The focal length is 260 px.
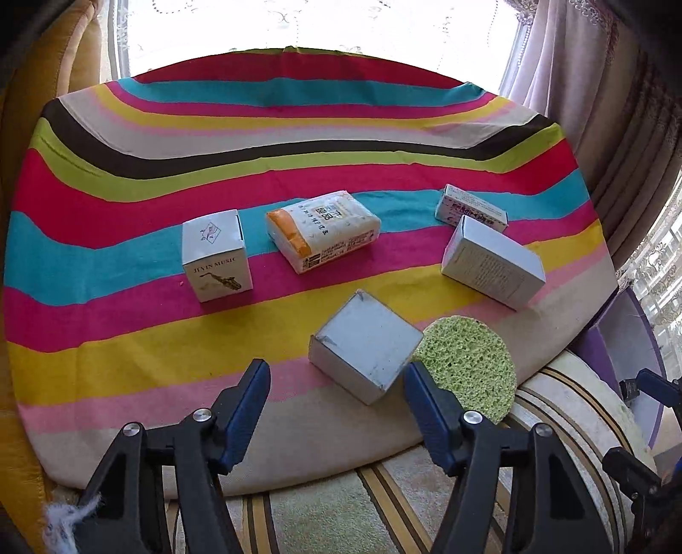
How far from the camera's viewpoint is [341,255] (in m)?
0.196

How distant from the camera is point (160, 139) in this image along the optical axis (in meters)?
0.271

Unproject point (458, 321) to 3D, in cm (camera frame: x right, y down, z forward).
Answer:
(8.1, 1.8, 16.1)

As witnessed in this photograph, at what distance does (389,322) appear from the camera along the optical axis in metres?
0.133

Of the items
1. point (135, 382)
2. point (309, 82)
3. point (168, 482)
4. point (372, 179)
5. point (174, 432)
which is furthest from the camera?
point (309, 82)

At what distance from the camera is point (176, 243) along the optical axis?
193mm

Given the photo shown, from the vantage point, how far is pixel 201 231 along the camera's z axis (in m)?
0.145

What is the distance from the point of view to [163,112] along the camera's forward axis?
28.9cm

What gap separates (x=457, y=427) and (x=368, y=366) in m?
0.055

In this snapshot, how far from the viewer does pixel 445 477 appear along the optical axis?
0.105m

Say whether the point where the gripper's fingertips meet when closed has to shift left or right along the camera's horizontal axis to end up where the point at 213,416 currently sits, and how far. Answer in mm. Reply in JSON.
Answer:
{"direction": "left", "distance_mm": 41}

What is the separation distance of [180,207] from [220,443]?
0.783 feet

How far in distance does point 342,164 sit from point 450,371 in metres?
0.265

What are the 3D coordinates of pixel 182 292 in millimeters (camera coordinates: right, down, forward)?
(-111, -2, 167)

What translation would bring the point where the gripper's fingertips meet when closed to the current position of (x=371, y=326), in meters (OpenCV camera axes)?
(0.018, -0.019, 0.000)

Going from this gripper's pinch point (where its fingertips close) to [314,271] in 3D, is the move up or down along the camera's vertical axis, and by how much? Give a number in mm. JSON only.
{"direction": "up", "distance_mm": 52}

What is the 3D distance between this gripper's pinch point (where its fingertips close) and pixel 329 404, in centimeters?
2.8

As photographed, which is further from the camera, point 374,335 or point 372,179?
point 372,179

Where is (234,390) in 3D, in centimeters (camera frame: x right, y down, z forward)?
(-3.9, 3.7, 9.1)

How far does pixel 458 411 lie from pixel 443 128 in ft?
1.883

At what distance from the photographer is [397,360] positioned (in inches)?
4.80

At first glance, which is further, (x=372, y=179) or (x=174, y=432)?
(x=372, y=179)

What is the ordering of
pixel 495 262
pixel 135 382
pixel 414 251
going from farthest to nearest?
pixel 414 251, pixel 495 262, pixel 135 382

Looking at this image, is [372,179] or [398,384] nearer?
[398,384]

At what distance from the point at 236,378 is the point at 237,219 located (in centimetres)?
9.8

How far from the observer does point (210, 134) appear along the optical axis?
31.6 cm

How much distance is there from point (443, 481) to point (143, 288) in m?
0.238
